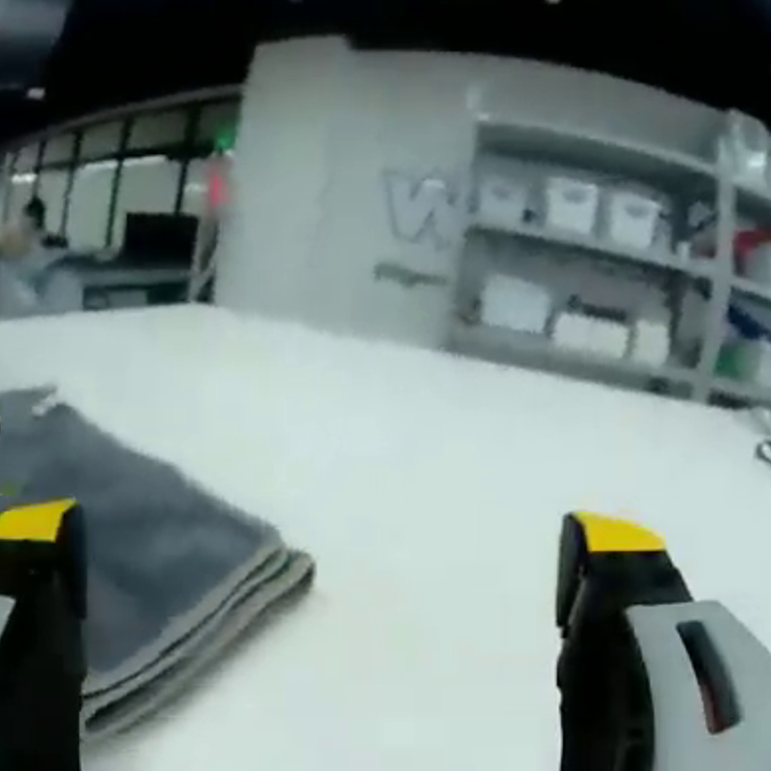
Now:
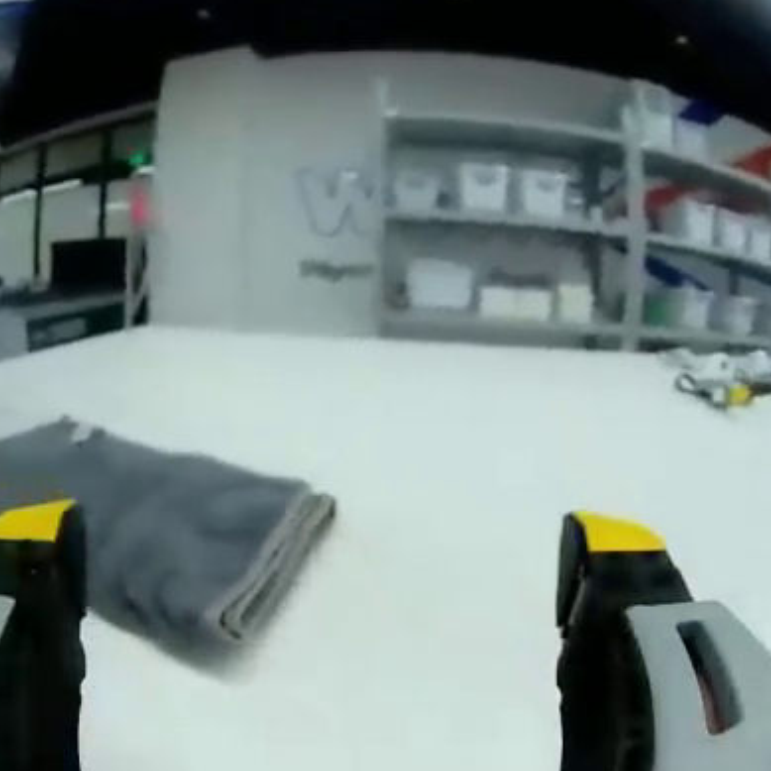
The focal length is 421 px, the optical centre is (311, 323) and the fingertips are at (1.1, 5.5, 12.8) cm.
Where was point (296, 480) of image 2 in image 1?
[266, 526]
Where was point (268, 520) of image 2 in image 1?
[214, 574]
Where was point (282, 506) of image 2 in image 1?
[237, 560]
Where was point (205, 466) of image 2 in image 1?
[165, 479]
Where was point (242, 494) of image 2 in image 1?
[195, 530]
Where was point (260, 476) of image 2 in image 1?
[225, 510]
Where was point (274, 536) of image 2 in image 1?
[212, 596]
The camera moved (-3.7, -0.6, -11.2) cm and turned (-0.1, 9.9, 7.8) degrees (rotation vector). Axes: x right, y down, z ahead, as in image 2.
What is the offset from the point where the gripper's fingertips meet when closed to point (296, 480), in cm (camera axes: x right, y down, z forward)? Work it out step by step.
In image 1: (266, 526)
Lens distortion: large, but it has little effect on this depth
With the camera's turn undone = (266, 526) rotated by (0.1, -9.9, -7.8) degrees = (220, 540)
Disparity in x = 220 - 296 = -76 px
Pixels from centre = 220 - 311 = -91 px
Depth = (focal length * move right - pixels from centre * move ahead) / disparity = (421 * (-3.7) - (-91) * (-11.2)) / (-76) = (-1557.7 - 1019.2) / (-76) = -2576.9 / (-76) = 33.9 cm
Right of the camera ~ -1.3 cm
Down from the camera ~ 13.4 cm
Offset = (right, down, depth) - fingertips = (-1.3, 13.4, 33.9) - (1.1, 5.5, 12.8) = (-2.4, 7.9, 21.1) cm
Is that point where the fingertips would close? no
